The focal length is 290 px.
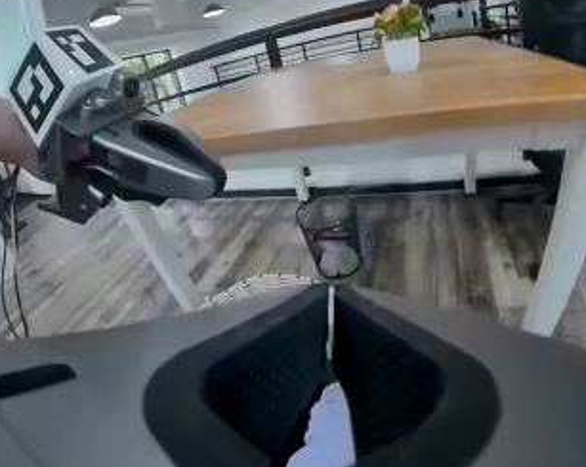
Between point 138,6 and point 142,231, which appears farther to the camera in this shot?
point 138,6

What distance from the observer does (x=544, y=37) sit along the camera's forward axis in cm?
41.8

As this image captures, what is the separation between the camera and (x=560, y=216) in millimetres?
348

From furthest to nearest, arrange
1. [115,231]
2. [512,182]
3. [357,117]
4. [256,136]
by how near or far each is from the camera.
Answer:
[115,231] > [512,182] > [256,136] > [357,117]

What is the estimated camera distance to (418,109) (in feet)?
0.959

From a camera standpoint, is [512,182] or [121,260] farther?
[121,260]

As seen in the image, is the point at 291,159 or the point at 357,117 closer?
the point at 357,117

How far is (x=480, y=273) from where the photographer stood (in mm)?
932

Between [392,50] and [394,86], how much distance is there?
13.0 centimetres

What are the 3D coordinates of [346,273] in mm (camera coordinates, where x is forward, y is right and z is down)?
(1150, 207, 162)

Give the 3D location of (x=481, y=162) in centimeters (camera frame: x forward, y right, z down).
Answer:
(128.5, 98.8, -32.5)

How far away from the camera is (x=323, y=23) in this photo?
111.5cm

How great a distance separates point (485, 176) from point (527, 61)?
3.276 feet

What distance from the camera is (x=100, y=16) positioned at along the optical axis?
10.387 feet

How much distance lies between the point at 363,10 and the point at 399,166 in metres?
0.866

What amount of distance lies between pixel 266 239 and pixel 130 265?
0.807 metres

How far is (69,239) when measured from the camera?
6.935 ft

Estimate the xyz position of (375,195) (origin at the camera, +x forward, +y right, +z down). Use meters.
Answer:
(1.495, 0.437, -0.193)

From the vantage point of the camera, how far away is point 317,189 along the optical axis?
161.8cm

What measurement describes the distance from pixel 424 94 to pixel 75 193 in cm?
41.8

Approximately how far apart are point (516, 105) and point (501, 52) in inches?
16.71

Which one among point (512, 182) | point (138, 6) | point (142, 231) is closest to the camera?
point (142, 231)

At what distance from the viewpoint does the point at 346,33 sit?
199.52 inches
